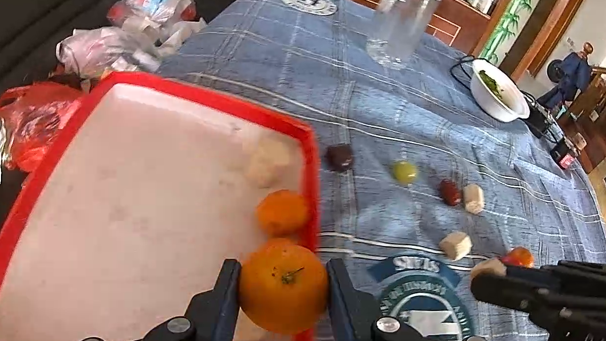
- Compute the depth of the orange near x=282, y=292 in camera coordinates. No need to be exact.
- 99 mm
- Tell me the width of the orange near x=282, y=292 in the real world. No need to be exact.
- 34 mm
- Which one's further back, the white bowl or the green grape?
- the white bowl
